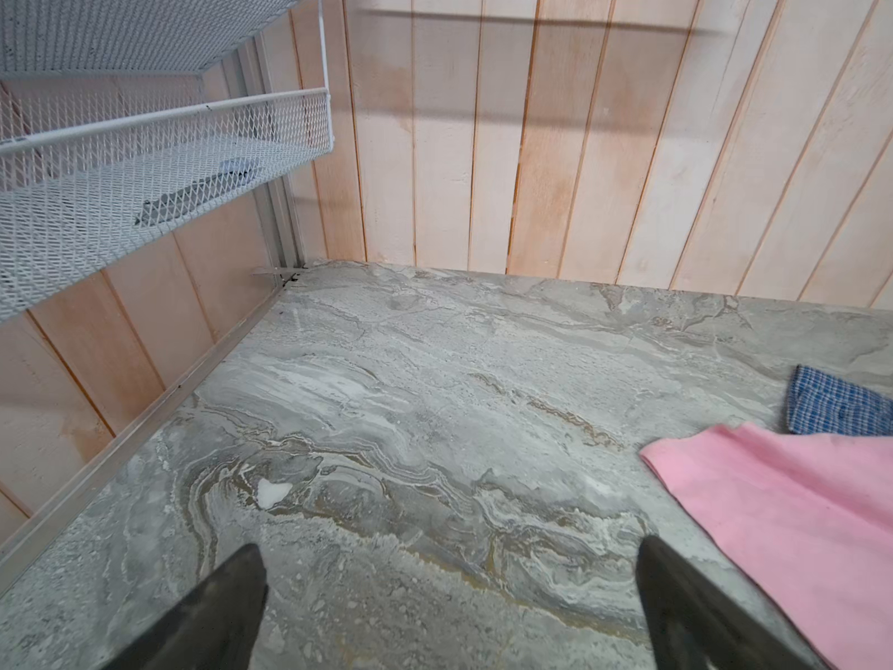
Query: Seen in this image, does the cloth seen at (830, 406) lie right or left of the gripper?
A: left B: right
Result: B
Query: Moving left or right — which one takes the gripper away from the pink garment seen at (857, 524)?
A: right B: left
Result: B
